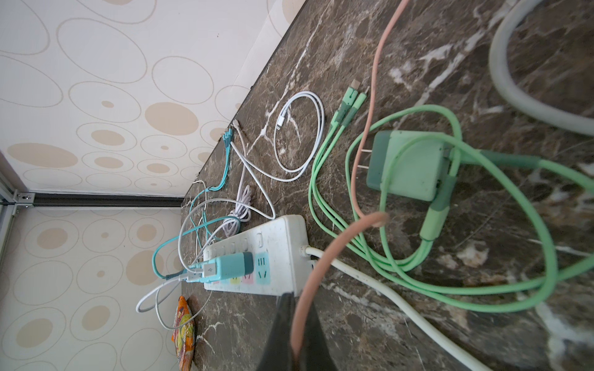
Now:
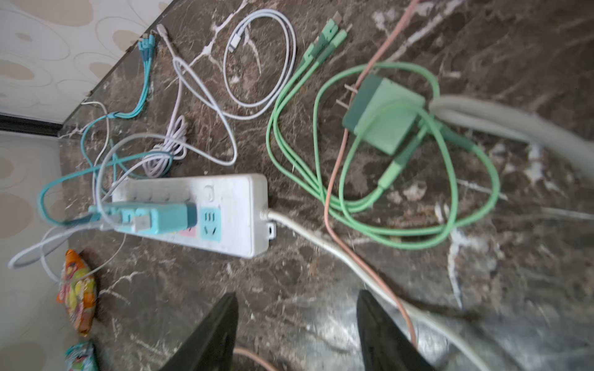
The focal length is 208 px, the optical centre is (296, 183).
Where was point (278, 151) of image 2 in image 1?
[319, 211]
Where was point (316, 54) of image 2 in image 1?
[340, 119]
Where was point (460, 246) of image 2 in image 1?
[567, 341]
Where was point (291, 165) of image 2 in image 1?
[332, 223]
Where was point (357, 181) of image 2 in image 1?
[398, 241]
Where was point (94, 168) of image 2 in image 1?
[194, 229]
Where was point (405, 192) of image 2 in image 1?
[459, 255]
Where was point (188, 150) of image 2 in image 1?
[251, 212]
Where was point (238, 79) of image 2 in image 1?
[284, 150]
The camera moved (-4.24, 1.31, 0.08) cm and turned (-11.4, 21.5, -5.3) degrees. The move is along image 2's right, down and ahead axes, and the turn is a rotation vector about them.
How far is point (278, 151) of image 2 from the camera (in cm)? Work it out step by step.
In image 1: (319, 211)
Lens distortion: small
Without the rotation = (319, 211) rotated by (11.4, -21.5, 5.3) degrees = (239, 168)
Parallax in x = 239 - 278 = -39 px
Pixels from centre = 239 - 296 = -57 px
Depth = (focal length × move right - pixels from centre × move ahead) / parallax = (208 × (-4.24) - (-57) × 0.08) / (-39) = (-881.92 - (-4.56)) / (-39) = -877.36 / (-39) = 22.5 cm
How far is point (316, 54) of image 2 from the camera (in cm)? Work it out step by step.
In image 1: (340, 119)
Lens distortion: small, but non-square pixels can throw off triangulation
Estimated depth ≈ 19.1 cm
